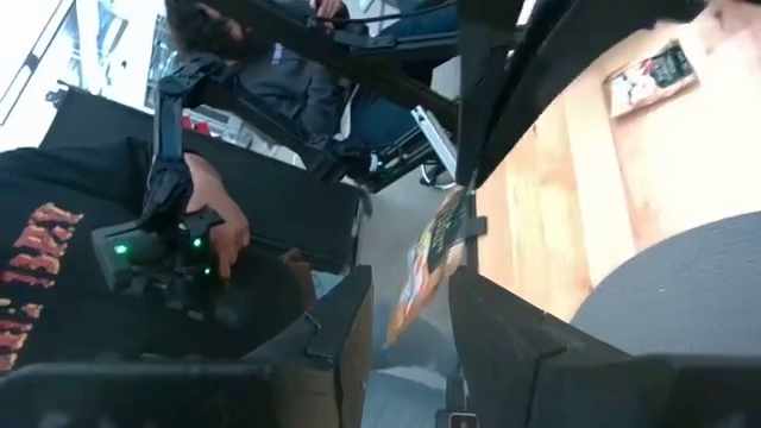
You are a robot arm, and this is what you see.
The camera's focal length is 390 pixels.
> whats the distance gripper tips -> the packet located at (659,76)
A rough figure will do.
It's 41 centimeters.
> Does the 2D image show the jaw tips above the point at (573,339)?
Yes.
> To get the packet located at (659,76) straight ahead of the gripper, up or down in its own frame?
You'd move up.
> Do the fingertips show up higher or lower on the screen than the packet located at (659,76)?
In the picture, the fingertips appear lower than the packet located at (659,76).
